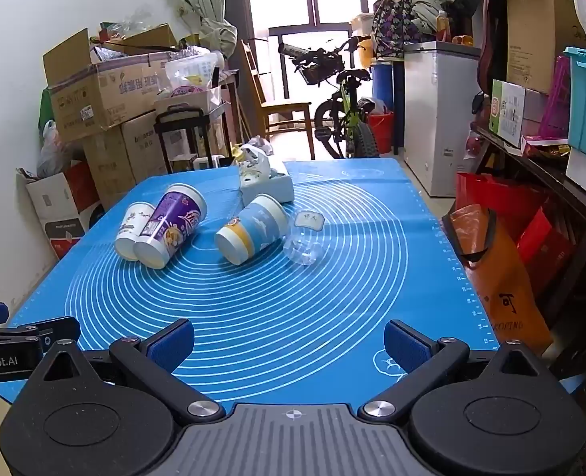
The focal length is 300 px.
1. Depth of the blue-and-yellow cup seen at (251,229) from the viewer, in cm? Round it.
36
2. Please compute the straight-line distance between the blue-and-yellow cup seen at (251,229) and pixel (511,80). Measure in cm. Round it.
103
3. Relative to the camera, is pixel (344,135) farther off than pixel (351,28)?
no
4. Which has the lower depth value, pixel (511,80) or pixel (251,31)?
pixel (511,80)
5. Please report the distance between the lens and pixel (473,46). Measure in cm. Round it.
101
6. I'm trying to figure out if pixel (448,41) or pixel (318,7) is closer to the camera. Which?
pixel (448,41)
